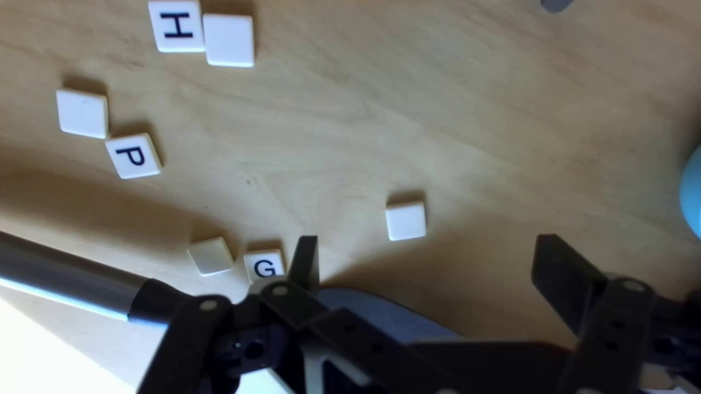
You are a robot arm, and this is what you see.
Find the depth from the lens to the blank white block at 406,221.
Around 198 mm.
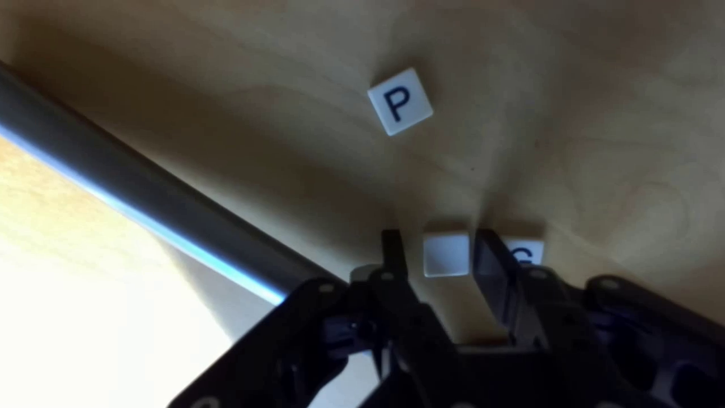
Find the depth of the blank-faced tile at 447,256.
Around 172 mm.
